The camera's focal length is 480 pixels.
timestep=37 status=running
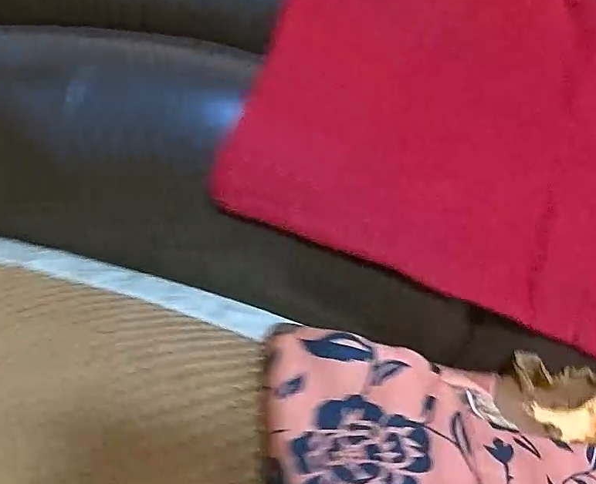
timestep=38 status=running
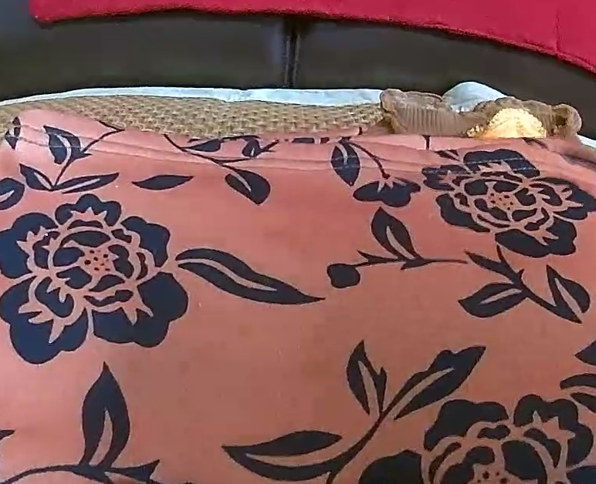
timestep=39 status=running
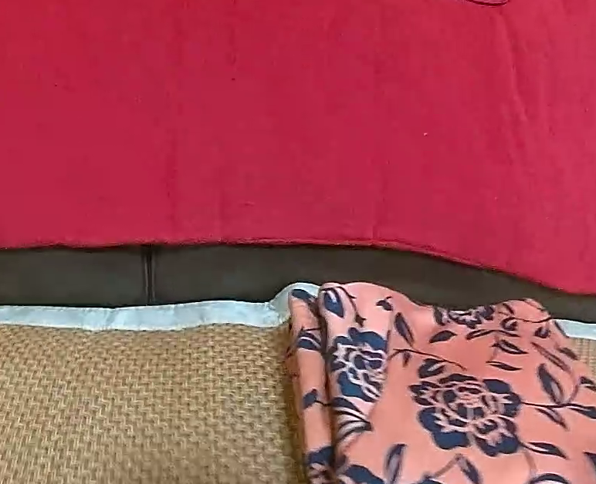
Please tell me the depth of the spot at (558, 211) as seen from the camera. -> 49.0 cm
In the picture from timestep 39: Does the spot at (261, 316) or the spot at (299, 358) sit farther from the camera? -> the spot at (261, 316)
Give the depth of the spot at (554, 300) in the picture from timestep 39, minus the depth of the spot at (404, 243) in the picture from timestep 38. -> 33.1 cm
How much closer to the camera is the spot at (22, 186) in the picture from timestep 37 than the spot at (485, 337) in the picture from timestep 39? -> 4.9 cm
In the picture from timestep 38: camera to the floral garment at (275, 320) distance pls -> 14.2 cm
